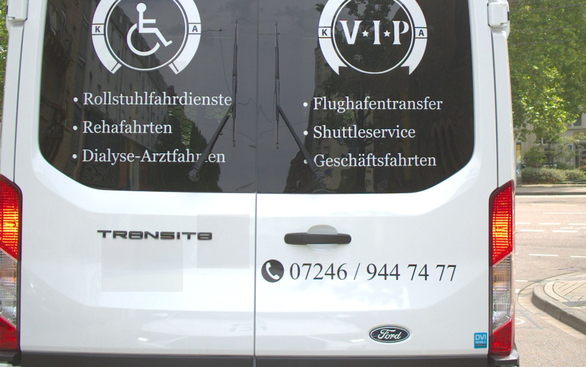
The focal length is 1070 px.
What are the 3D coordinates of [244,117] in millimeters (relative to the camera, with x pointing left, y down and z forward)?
(170, -231, 3747)

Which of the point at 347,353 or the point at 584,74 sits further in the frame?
the point at 584,74

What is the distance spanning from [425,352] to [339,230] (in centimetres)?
51

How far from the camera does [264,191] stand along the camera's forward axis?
3.80 metres

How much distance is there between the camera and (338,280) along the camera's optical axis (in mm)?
3771

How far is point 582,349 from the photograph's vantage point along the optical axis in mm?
8913

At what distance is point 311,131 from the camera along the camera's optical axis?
150 inches

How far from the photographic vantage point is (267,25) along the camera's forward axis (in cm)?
385

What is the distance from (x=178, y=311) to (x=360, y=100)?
98 cm

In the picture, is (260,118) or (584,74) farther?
(584,74)

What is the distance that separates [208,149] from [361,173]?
0.56 m

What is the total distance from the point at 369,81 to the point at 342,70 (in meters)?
0.16

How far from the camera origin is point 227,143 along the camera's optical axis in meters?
3.84

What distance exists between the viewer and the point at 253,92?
3756mm

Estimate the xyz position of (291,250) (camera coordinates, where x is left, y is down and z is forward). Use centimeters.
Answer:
(1, 24, 379)

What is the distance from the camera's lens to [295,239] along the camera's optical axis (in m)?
3.79

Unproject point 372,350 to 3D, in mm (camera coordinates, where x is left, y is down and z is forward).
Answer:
(-278, 576, 3717)

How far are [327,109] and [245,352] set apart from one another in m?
0.92

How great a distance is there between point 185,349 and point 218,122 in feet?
2.64

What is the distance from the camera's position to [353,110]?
12.9 ft
